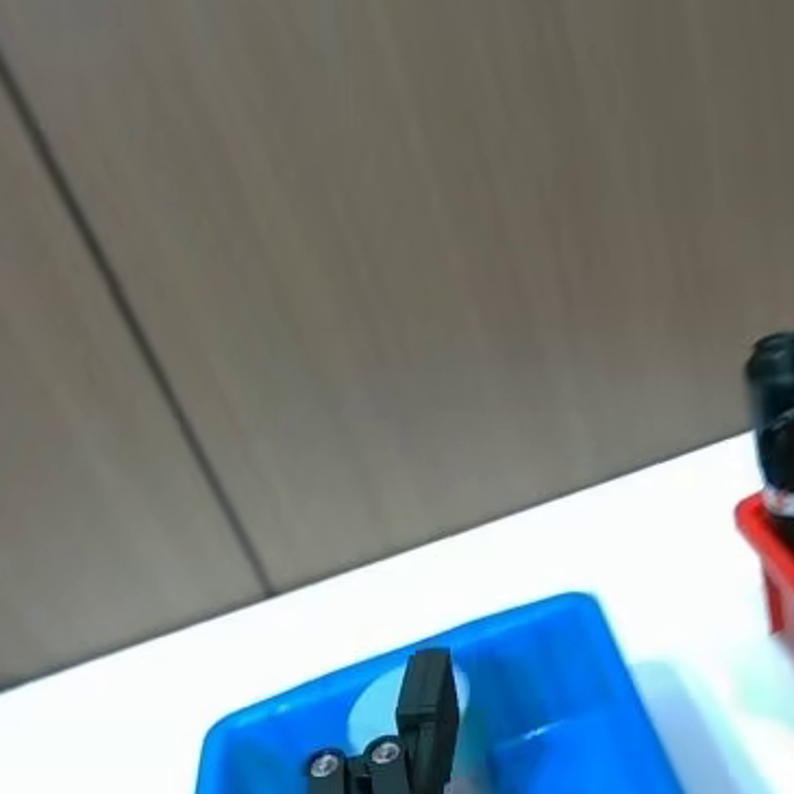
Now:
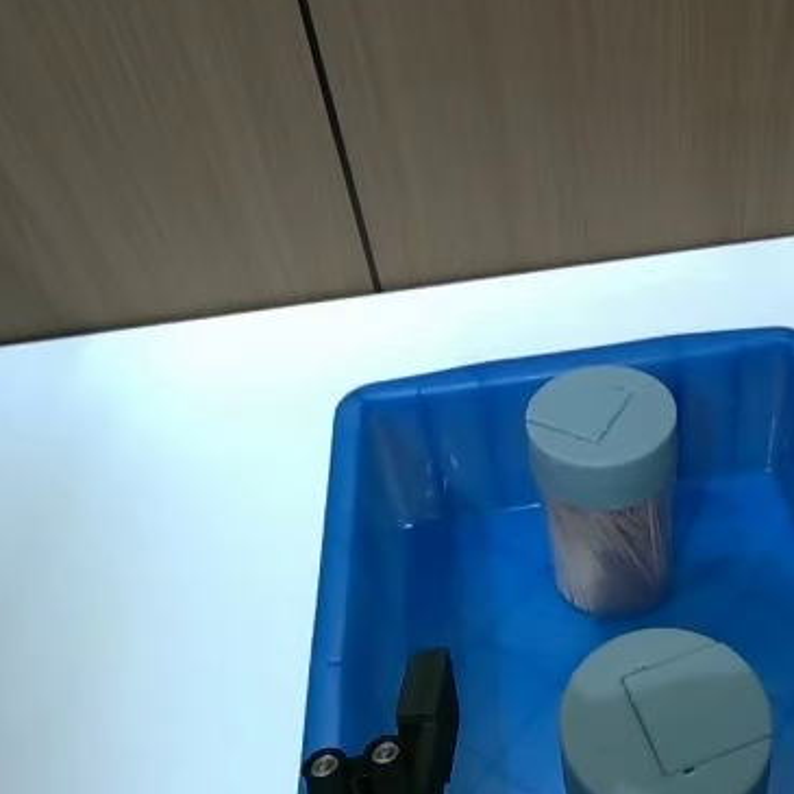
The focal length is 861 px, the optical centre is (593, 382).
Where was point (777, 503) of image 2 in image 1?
[606, 739]
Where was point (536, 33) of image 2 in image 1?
[362, 366]
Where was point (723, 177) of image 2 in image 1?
[551, 440]
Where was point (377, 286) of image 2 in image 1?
[267, 589]
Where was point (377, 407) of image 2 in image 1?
[239, 733]
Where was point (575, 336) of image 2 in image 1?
[440, 608]
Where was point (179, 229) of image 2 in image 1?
[82, 581]
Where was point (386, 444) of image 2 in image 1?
[253, 761]
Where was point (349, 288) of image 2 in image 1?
[243, 599]
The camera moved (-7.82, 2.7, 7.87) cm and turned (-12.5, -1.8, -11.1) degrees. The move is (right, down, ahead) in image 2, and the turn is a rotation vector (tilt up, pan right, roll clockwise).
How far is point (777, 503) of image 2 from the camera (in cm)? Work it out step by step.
In image 1: (606, 739)
Lens distortion: small
Corrected for the turn = (606, 739) rotated by (12.5, 1.8, 11.1) degrees = (584, 534)
Shift in x = 584 - 777 = -193 px
Pixels from centre = 584 - 593 = -9 px
Depth = (focal length * move right - pixels from centre * move ahead) / shift = (861 * (-7.82) - (-9) * 7.87) / (-193) = (-6733.02 - (-70.83)) / (-193) = -6662.19 / (-193) = 34.5 cm
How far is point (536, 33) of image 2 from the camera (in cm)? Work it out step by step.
In image 1: (362, 366)
Lens distortion: small
Corrected for the turn = (362, 366) rotated by (12.5, 1.8, 11.1) degrees = (409, 133)
Shift in x = 409 - 536 = -127 px
Pixels from centre = 409 - 593 = -184 px
Depth = (focal length * move right - pixels from centre * move ahead) / shift = (861 * (-7.82) - (-184) * 7.87) / (-127) = (-6733.02 - (-1448.08)) / (-127) = -5284.94 / (-127) = 41.6 cm
